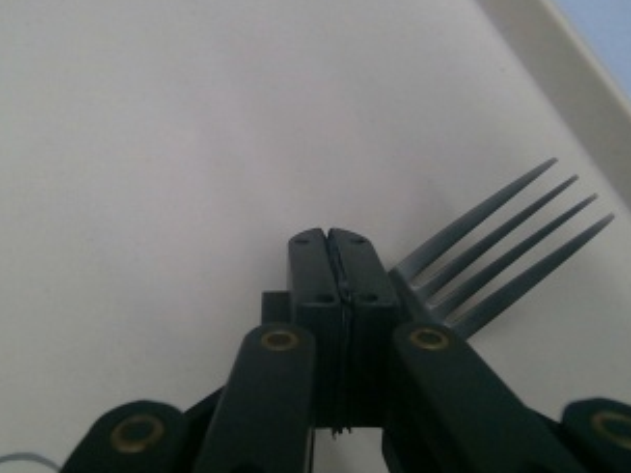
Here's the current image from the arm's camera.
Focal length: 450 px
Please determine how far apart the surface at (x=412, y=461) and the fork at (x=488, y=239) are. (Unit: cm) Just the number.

6.8

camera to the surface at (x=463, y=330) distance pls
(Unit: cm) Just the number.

9.4

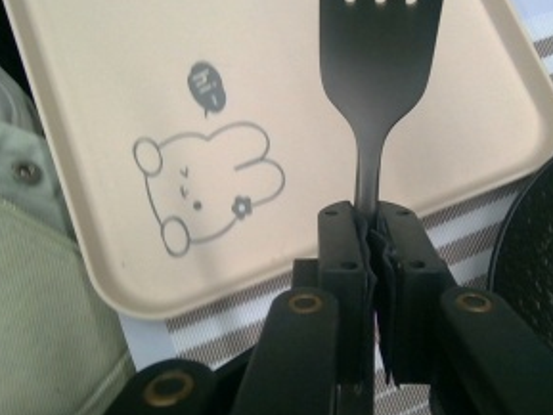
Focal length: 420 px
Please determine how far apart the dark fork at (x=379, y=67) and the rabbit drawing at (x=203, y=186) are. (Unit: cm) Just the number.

15.4

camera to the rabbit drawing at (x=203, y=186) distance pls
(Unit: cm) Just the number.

23.2

